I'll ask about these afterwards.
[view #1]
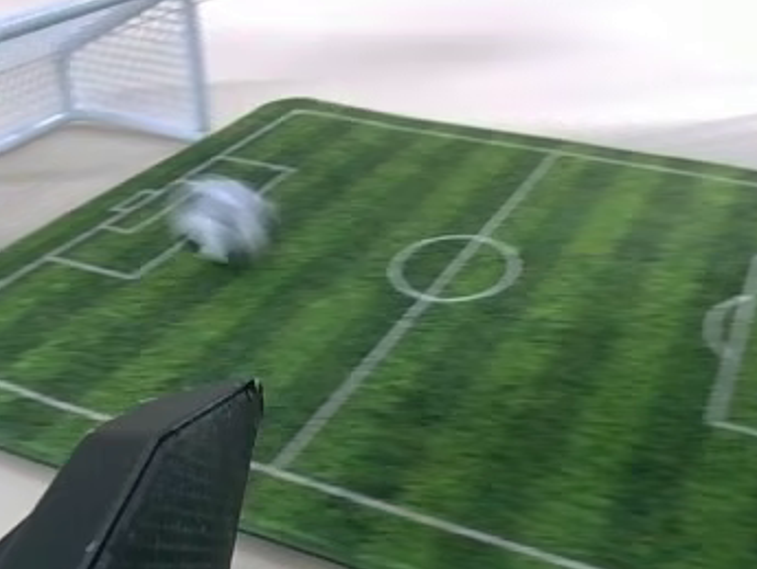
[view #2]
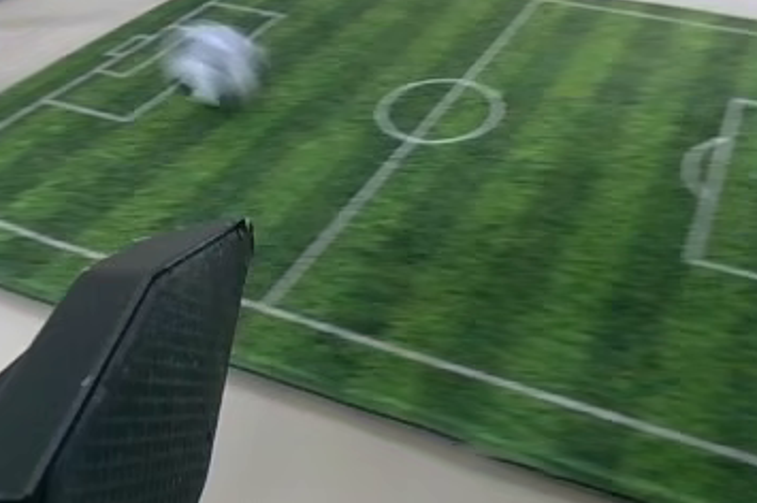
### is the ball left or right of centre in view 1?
left

